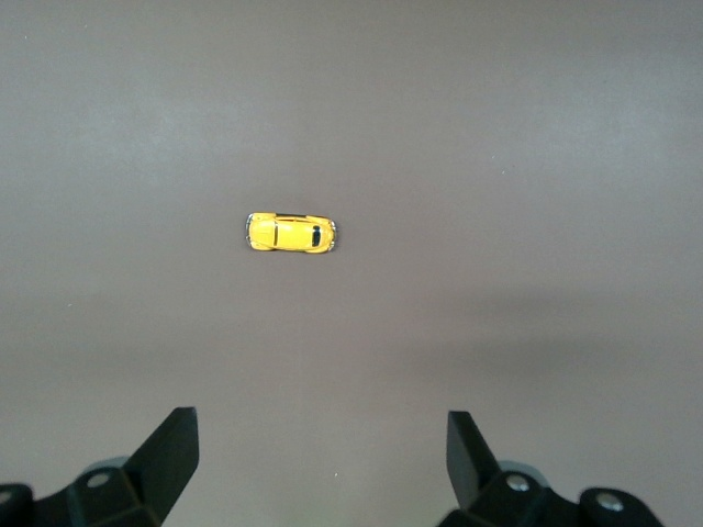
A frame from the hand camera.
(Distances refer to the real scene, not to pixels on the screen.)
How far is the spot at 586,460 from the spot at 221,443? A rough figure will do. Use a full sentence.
Measured point to point, the spot at 586,460 and the spot at 221,443 are 0.52 m apart.
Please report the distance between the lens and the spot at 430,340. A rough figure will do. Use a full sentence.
The distance from the camera to the spot at 430,340 is 0.58 m.
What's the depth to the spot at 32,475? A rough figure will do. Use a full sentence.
The distance between the lens and the spot at 32,475 is 0.61 m.
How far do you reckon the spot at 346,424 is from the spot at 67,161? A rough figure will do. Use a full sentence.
The real-world distance between the spot at 346,424 and the spot at 67,161 is approximately 0.50 m.
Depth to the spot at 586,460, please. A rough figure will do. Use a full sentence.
From where the picture was taken, the spot at 586,460 is about 0.61 m away.
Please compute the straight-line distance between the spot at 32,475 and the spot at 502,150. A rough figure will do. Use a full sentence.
In the real scene, the spot at 32,475 and the spot at 502,150 are separated by 0.79 m, point to point.
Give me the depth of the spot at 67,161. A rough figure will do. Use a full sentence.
From the viewpoint of this photo, the spot at 67,161 is 0.53 m away.
